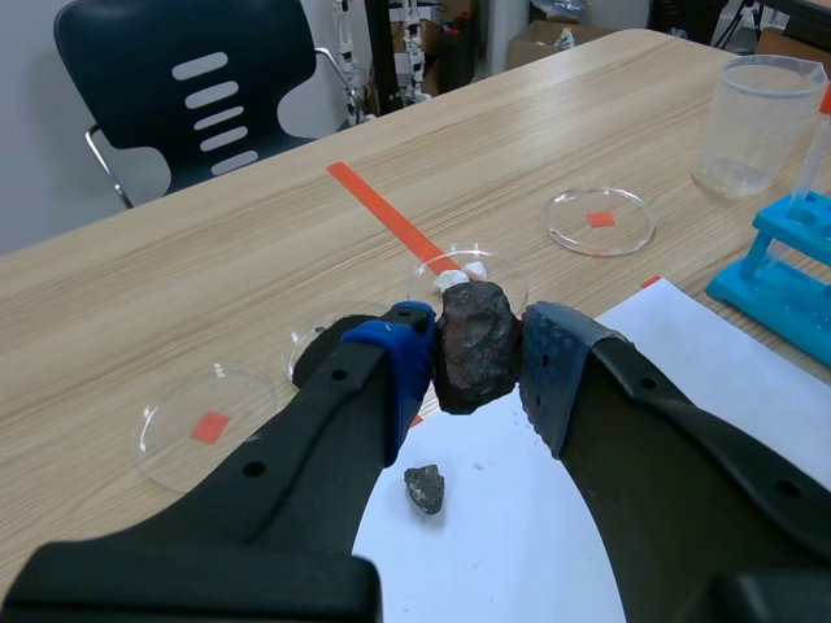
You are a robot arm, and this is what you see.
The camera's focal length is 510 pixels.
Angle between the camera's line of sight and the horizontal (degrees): 46
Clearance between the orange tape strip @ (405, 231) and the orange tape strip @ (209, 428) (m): 0.192
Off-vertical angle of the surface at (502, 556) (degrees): 90
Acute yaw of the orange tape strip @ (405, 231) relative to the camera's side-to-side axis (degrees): 56
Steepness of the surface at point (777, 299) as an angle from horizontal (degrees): 1
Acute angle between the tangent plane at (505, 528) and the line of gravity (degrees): 90
